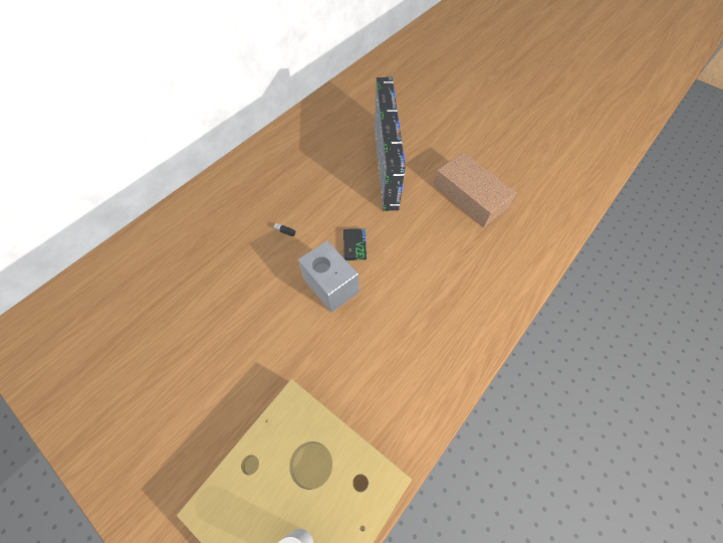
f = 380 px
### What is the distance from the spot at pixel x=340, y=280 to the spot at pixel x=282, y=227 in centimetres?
approximately 17 cm

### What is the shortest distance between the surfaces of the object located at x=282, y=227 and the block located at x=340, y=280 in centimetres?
approximately 7 cm

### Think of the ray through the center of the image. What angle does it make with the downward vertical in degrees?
approximately 28°

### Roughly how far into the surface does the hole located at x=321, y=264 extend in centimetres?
approximately 2 cm

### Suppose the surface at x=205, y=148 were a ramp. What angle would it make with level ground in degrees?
approximately 90°

